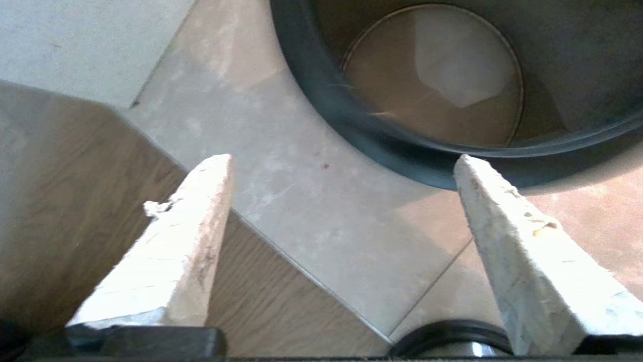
Operator: Give the range difference of the spot at (65, 239) relative to the spot at (501, 108). [meters] Return JSON.
Robot: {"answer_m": 0.132}
Operator: Give the range difference of the spot at (65, 197) relative to the spot at (457, 248). [meters] Return JSON.
Robot: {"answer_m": 0.122}
Operator: What's the depth to the spot at (640, 181) in meters? Return JSON.
Robot: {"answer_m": 0.435}
Operator: Tell me how far it is between the spot at (457, 248) and the spot at (65, 197). [meters] Return JSON.
Robot: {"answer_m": 0.653}
Operator: Range to the spot at (394, 73) in meters? Return JSON.
Robot: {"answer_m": 0.488}
